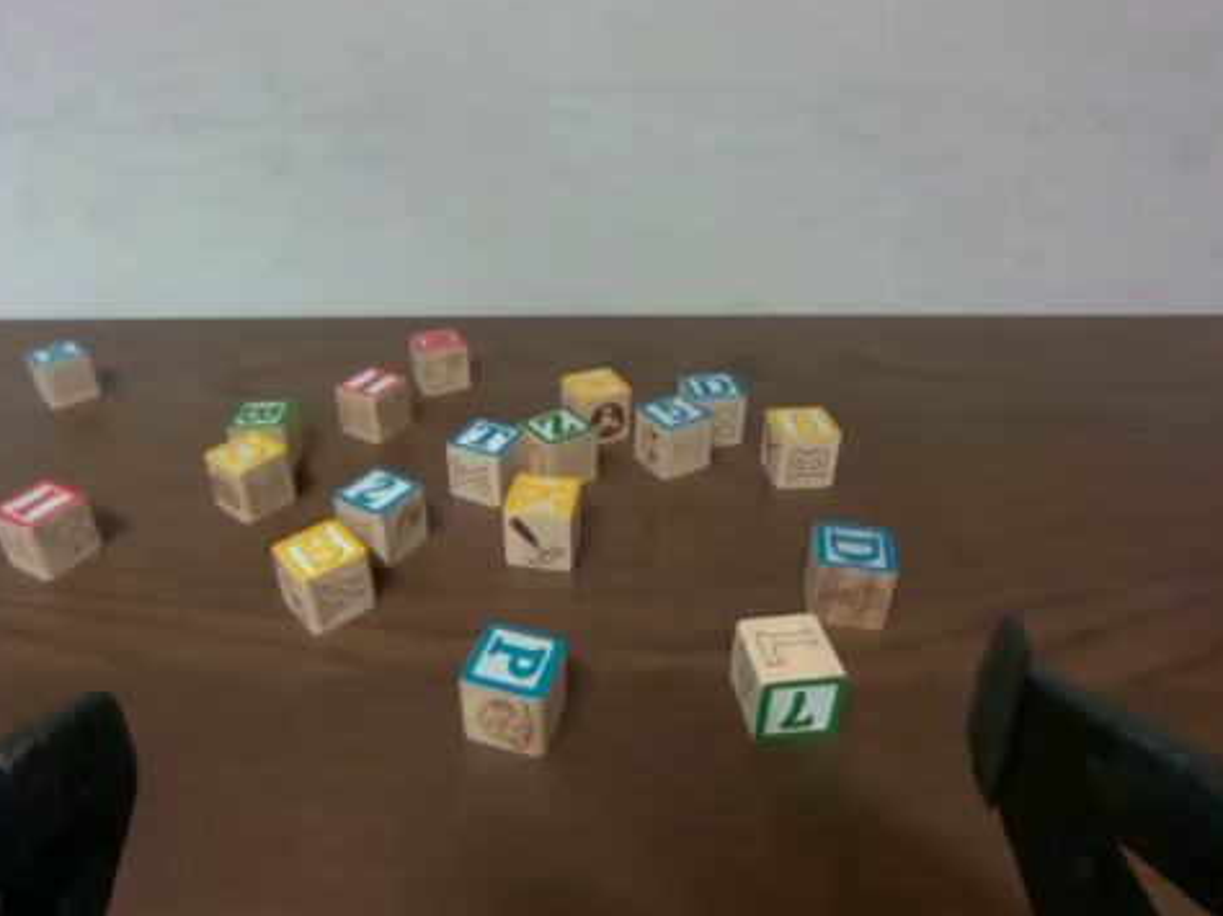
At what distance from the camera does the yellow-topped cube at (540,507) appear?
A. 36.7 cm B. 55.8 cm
A
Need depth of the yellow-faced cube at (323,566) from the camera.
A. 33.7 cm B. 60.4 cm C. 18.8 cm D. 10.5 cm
A
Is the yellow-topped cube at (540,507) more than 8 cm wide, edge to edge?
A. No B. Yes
A
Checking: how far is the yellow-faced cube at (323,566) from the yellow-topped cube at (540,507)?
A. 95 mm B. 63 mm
A
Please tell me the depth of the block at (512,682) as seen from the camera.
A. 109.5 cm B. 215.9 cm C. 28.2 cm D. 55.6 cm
C
